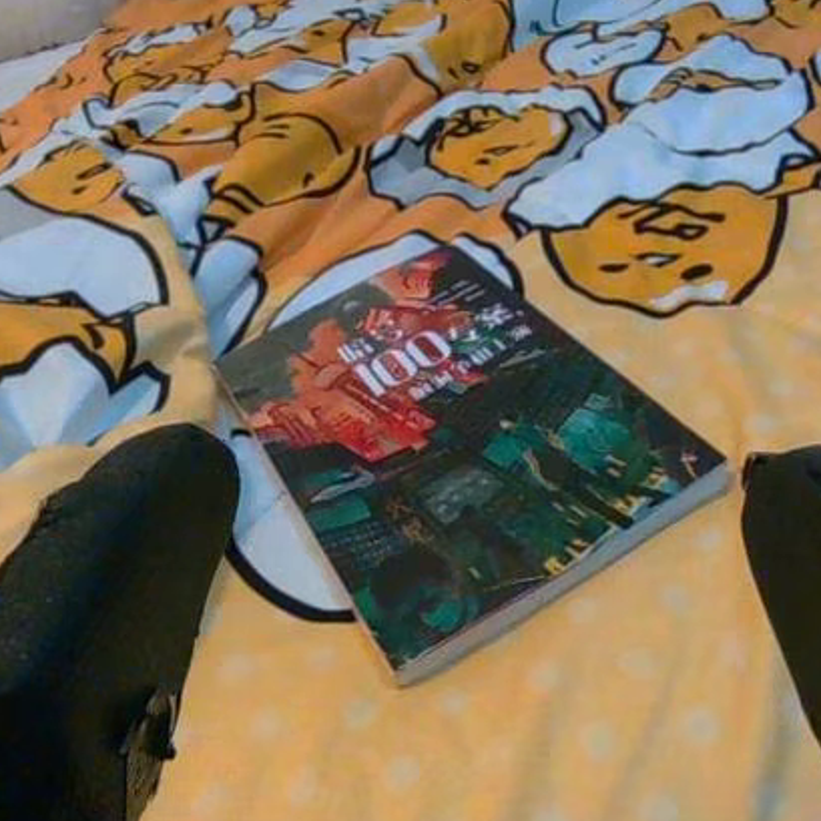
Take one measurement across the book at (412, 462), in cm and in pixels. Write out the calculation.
True span ~ 14.0 cm
Endpoints: (308, 527), (592, 353)
Span in pixels = sqrt((592 - 308)**2 + (527 - 353)**2) = 333 px
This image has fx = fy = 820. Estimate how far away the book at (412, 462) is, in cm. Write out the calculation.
Depth = focal length * true span / span in pixels = 820 * 14.0 / 333 = 34.5 cm
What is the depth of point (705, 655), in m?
0.25
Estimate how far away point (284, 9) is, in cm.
98.4
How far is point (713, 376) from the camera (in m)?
0.34
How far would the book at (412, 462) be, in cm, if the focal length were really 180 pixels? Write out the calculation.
Depth = focal length * true span / span in pixels = 180 * 14.0 / 333 = 7.6 cm
